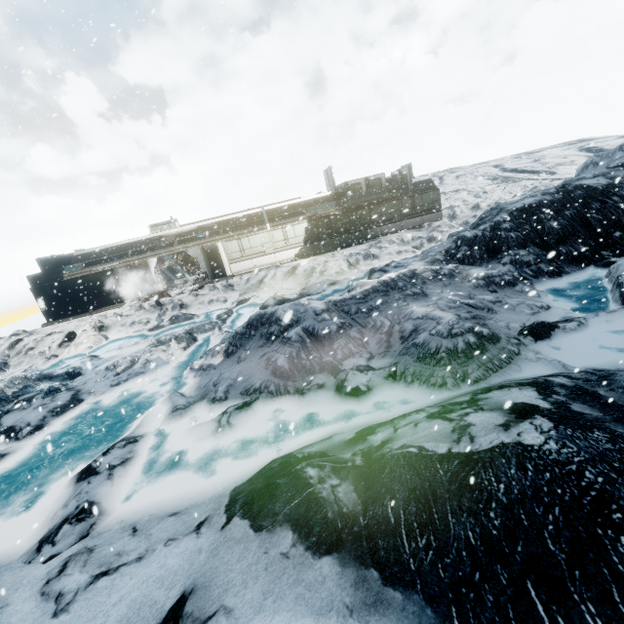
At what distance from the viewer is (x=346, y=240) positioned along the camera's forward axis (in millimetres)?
25516

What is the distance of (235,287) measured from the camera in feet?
74.2

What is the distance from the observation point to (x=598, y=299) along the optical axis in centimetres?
986

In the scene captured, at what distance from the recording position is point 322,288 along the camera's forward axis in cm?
1833

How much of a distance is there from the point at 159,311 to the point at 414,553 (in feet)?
68.6

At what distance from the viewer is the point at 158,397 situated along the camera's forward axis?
10266 mm

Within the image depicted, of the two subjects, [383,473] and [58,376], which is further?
[58,376]

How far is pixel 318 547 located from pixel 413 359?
5.12m

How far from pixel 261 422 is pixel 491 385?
17.5 ft

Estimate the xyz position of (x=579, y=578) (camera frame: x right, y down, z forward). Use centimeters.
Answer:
(246, 245, 287)

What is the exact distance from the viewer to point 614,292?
9109 millimetres

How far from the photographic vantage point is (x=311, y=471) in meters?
4.87

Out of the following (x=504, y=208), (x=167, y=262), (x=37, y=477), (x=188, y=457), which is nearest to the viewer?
(x=188, y=457)

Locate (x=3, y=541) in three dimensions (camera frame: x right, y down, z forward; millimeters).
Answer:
(-5965, 4439, 6031)

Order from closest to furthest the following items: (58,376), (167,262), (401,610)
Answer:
(401,610) < (58,376) < (167,262)

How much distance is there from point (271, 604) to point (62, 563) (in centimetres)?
376

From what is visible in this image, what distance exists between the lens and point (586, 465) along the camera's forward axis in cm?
346

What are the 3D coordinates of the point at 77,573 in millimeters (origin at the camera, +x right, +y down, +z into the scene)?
(-3426, 3825, 4559)

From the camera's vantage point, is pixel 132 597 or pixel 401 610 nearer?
pixel 401 610

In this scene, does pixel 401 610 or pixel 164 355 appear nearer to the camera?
pixel 401 610

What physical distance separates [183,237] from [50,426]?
1858 centimetres

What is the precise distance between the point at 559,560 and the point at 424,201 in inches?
1035

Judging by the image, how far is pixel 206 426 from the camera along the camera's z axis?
7855 millimetres
